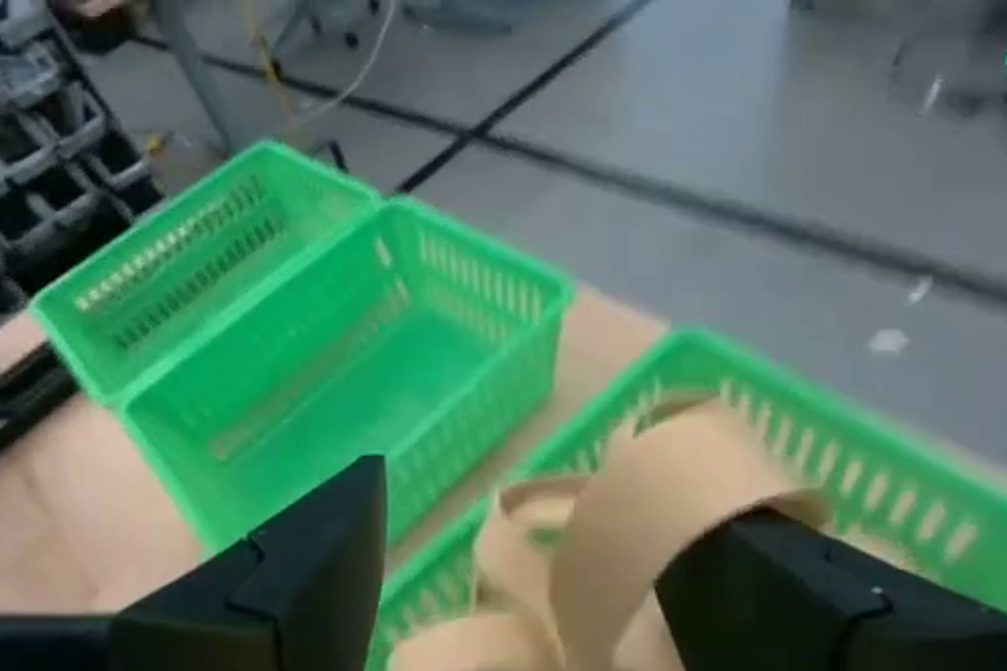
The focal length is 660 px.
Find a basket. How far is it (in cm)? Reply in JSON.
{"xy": [243, 226], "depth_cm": 37.0}
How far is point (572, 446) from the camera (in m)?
0.208
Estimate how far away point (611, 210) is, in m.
1.768
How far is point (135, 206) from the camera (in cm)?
213.6
